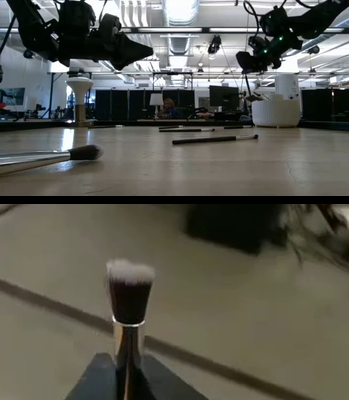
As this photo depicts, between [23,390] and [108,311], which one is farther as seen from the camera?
[108,311]

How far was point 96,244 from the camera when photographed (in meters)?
2.177

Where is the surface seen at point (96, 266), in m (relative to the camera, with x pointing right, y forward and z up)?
(-0.407, 2.018, 0.183)

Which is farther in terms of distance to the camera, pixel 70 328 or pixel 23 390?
pixel 70 328

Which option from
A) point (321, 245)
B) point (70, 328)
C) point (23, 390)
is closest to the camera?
point (23, 390)

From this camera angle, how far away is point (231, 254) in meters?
2.433

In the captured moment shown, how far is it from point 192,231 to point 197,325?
815 millimetres

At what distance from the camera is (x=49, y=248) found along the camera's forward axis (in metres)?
2.050

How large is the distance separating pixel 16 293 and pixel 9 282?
0.091m

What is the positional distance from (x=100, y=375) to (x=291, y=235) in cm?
285.8

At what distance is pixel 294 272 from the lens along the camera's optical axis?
2424 mm

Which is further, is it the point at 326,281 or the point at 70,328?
the point at 326,281

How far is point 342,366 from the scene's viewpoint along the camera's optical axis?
1.867 m

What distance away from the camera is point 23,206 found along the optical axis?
7.665 feet

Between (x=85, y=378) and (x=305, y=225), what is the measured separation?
3062mm

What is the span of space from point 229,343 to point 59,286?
0.812 meters

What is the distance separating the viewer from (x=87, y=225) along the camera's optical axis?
232.7 cm

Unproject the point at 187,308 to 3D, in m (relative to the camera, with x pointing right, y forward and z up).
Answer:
(0.052, 1.929, -0.029)

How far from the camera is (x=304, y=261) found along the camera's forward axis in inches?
100.66

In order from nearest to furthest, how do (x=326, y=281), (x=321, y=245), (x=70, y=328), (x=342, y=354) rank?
(x=70, y=328), (x=342, y=354), (x=326, y=281), (x=321, y=245)

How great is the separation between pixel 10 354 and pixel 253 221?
1.561 meters

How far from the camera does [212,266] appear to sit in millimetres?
2272

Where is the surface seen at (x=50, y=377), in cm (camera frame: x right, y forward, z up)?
(-45.7, 139.9, -27.8)
